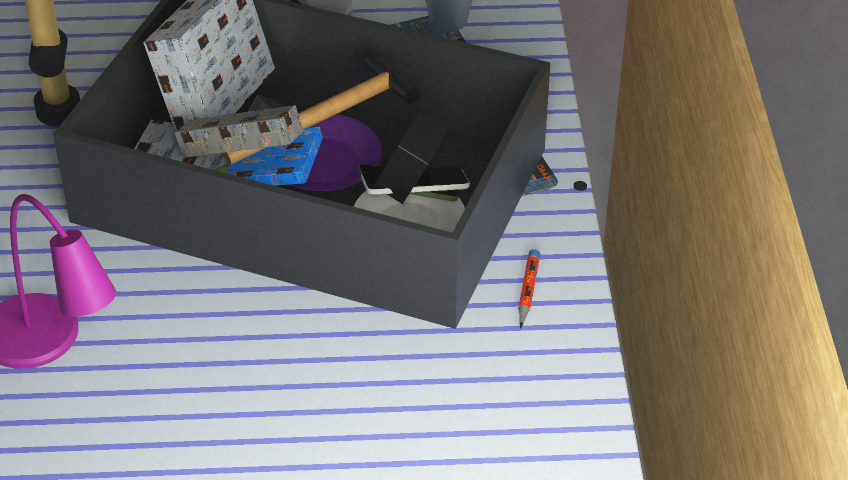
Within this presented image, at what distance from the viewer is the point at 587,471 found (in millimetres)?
2270

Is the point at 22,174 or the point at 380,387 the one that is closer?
the point at 380,387

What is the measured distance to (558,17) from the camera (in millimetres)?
2958

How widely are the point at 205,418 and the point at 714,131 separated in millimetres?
908

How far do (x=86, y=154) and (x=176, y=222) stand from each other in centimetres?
15.7

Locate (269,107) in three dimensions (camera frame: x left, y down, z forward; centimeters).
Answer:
(22.6, -19.4, 259.8)

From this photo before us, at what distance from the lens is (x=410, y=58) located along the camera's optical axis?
2.676 m

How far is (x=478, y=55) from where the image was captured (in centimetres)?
262.5

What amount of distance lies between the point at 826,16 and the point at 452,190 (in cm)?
222.6

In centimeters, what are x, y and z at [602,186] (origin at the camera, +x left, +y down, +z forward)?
(-40.8, -12.2, 406.0)

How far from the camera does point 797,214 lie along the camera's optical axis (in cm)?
399.5

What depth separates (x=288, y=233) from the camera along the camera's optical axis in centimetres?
244.1

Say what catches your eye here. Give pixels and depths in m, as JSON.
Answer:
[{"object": "marker", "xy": [528, 285], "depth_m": 2.486}]

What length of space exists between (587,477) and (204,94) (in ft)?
2.607

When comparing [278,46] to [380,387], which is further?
[278,46]

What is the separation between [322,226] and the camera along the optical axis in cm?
240.7

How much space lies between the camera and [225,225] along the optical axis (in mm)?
2478
